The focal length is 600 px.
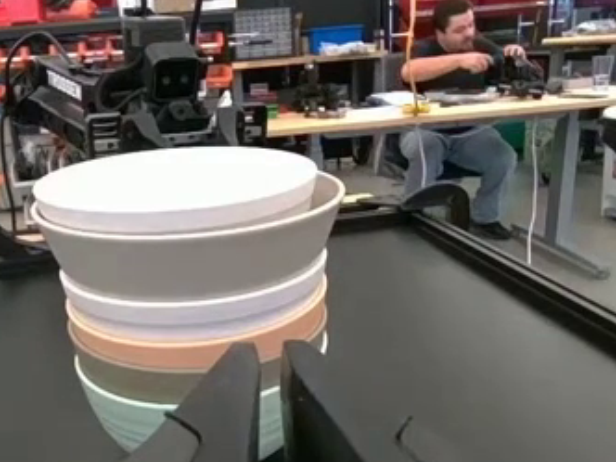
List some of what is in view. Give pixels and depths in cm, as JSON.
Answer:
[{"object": "person", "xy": [457, 84], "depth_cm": 286.3}]

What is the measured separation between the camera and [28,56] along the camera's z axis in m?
0.782

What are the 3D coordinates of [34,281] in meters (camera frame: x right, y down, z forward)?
(-0.316, 0.057, 0.654)

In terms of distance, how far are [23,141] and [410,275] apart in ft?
6.022

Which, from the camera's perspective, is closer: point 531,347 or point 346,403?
point 346,403

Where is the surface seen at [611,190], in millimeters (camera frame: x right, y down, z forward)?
(1584, -208, 3510)

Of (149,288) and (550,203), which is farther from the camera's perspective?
(550,203)

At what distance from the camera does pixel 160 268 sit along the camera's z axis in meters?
0.260

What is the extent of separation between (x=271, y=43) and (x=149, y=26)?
3.171 m

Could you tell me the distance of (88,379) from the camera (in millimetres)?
307

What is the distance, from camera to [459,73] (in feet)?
9.336

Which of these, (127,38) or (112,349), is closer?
(112,349)

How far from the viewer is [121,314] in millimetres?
274

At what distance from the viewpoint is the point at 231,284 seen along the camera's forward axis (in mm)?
272

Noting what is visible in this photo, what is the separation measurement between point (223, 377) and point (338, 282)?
21.86 inches

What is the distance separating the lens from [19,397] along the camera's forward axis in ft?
1.399

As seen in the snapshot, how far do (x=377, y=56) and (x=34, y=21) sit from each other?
2.070m

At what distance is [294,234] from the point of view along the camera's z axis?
0.279m
